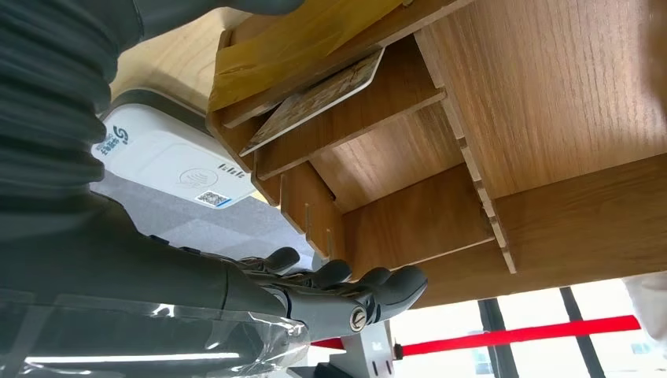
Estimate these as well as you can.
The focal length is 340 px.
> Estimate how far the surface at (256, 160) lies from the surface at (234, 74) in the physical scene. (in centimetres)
Roughly 4.4 cm.
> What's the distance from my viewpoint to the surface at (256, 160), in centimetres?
I'd say 18.1 cm.
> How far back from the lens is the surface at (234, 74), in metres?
Estimated at 0.161 m.
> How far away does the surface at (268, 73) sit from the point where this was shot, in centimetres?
It's about 15.2 cm away.
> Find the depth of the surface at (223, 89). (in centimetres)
Depth: 16.0 cm.
